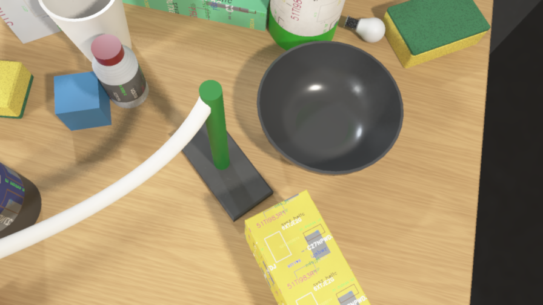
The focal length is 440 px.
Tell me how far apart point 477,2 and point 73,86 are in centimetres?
53.6

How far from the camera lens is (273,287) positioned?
0.43 meters

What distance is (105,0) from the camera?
51.4cm

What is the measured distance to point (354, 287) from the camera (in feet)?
1.23

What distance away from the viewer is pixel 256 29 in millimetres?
573

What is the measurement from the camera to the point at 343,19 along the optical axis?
1.927 feet

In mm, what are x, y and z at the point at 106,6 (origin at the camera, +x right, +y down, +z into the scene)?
(-167, -148, 445)

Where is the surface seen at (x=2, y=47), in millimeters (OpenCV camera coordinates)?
(-333, -130, 544)

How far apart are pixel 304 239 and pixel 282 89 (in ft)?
0.67

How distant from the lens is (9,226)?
43.4 centimetres

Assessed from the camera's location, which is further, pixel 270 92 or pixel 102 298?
pixel 270 92

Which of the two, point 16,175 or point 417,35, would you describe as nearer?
point 16,175

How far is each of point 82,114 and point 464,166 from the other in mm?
443

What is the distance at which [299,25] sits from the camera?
510mm

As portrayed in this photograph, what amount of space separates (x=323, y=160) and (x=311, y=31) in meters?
0.15

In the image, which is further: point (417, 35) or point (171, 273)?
point (417, 35)

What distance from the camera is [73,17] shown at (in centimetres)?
51.0
